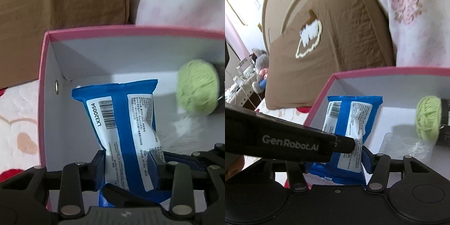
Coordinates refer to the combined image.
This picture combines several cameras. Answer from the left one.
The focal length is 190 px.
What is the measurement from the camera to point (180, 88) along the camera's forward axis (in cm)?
24.5

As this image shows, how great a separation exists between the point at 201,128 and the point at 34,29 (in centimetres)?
27.3

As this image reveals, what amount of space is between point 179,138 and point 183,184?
0.203m

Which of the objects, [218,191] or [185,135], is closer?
[218,191]

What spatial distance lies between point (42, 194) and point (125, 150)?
0.241ft

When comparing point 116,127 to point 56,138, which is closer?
point 116,127

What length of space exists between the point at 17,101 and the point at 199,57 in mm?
279

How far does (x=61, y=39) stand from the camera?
0.189 metres

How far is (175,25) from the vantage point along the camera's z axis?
22.7 cm

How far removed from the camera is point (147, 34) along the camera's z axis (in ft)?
0.645

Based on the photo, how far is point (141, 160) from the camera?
0.452ft

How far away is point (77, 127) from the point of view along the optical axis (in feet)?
0.844

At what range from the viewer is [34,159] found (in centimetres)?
24.5

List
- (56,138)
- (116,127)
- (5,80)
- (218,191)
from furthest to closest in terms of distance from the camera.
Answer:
(5,80), (56,138), (116,127), (218,191)

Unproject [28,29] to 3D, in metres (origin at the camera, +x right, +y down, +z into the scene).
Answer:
(-0.104, -0.100, 0.200)

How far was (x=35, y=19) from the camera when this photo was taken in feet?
0.632

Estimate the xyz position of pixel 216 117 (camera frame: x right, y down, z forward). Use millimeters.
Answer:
(166, 8, 272)

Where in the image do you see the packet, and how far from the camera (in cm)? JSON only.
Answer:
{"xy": [123, 117], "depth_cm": 13.7}
